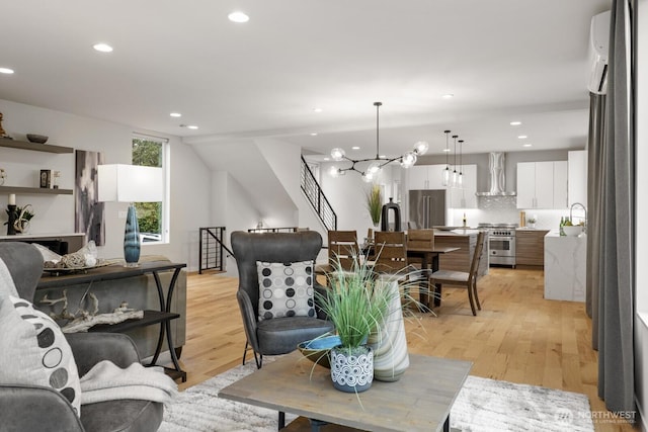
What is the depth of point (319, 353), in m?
2.13
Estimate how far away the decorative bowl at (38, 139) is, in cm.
626.2
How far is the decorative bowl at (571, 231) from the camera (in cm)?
644.1
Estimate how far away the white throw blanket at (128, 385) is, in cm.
185.4
